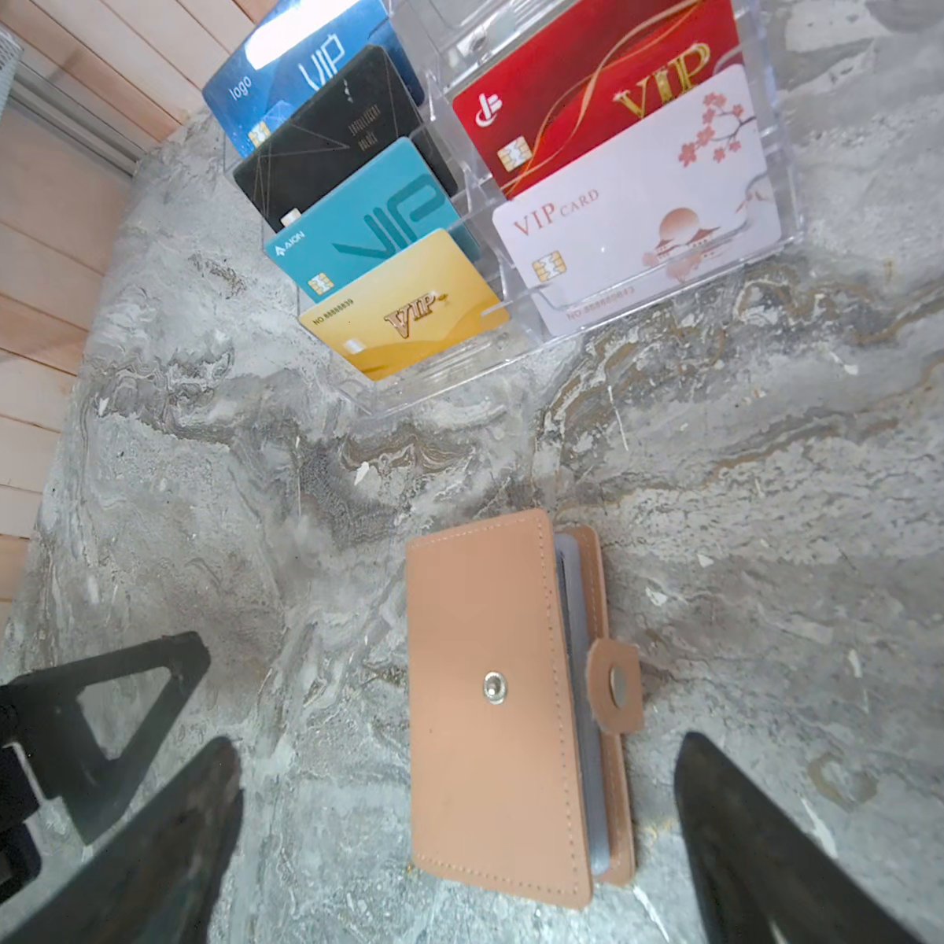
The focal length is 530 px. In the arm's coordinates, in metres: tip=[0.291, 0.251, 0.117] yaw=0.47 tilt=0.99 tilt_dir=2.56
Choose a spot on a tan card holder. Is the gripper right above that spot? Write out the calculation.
Tan card holder: at (498, 801)
Going straight down, the gripper lands at: (613, 723)
Offset right in the image ≈ -0.035 m
Offset up in the image ≈ -0.022 m
Image right, in the arm's axes = (cos(yaw), sin(yaw)) = (cos(0.47), sin(0.47)) = (0.892, 0.453)
Image up, in the arm's axes = (-sin(yaw), cos(yaw)) = (-0.453, 0.892)
Move = offset right * image right + offset up * image up = -0.035 * (0.892, 0.453) + (-0.022) * (-0.453, 0.892) = (-0.021, -0.035) m
Target = tip + move = (0.291, 0.251) + (-0.021, -0.035) = (0.270, 0.216) m
Length of the move = sqrt((-0.021)^2 + (-0.035)^2) = 0.041 m
Lined up (within 0.02 m)? 0.041 >= 0.02, so no
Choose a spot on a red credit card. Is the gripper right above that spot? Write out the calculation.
Red credit card: at (618, 57)
Going straight down, the gripper lands at: (613, 723)
Offset right in the image ≈ 0.037 m
Offset up in the image ≈ 0.185 m
Image right, in the arm's axes = (cos(yaw), sin(yaw)) = (cos(0.47), sin(0.47)) = (0.892, 0.453)
Image up, in the arm's axes = (-sin(yaw), cos(yaw)) = (-0.453, 0.892)
Move = offset right * image right + offset up * image up = 0.037 * (0.892, 0.453) + 0.185 * (-0.453, 0.892) = (-0.051, 0.182) m
Target = tip + move = (0.291, 0.251) + (-0.051, 0.182) = (0.240, 0.433) m
Length of the move = sqrt((-0.051)^2 + 0.182^2) = 0.189 m
Lined up (within 0.02 m)? 0.189 >= 0.02, so no
